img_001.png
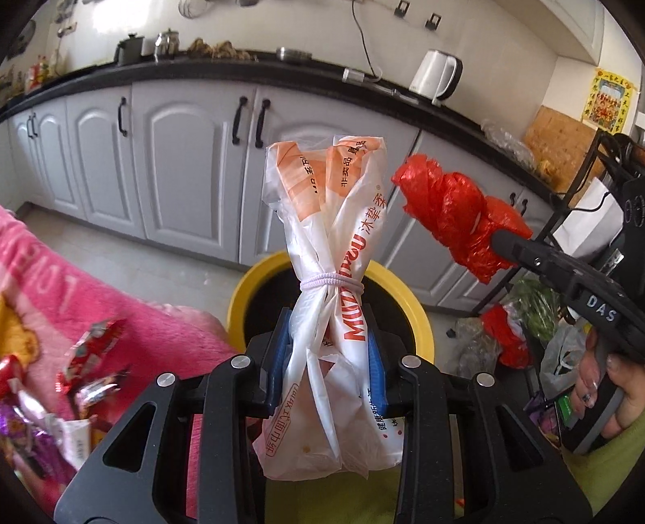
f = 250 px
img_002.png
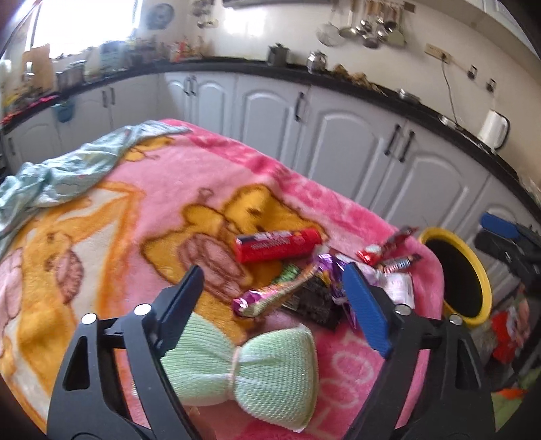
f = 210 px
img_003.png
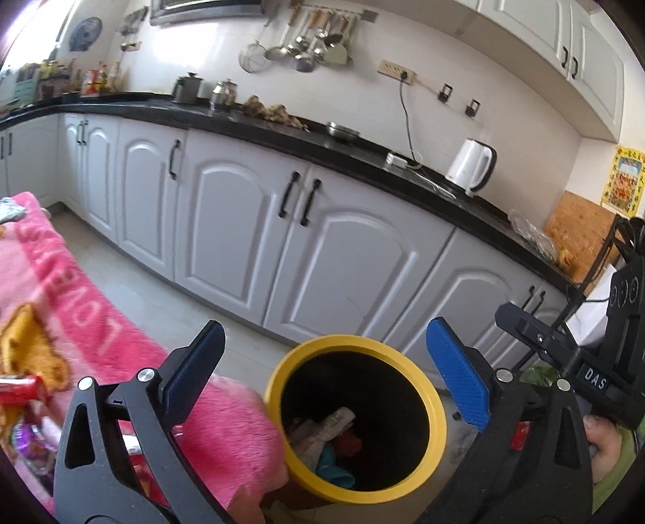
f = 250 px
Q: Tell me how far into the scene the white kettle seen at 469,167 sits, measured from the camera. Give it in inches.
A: 31.3
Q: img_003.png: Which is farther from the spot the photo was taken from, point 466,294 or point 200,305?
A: point 200,305
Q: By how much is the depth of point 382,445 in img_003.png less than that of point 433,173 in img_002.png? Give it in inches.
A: 8.9
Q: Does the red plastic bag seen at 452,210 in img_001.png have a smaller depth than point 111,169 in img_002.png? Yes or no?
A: Yes.
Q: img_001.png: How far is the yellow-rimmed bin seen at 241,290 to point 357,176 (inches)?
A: 9.1
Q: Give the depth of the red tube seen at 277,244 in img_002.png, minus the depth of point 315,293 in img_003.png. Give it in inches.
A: -20.7
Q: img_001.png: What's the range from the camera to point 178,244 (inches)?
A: 31.9
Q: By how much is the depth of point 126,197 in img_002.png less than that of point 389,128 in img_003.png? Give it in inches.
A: 27.4
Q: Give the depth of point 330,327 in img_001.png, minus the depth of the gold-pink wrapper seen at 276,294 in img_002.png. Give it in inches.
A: -2.3
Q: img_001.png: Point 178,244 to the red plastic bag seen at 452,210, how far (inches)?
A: 35.9
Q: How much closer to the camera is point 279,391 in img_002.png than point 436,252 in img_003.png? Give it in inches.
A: 19.6
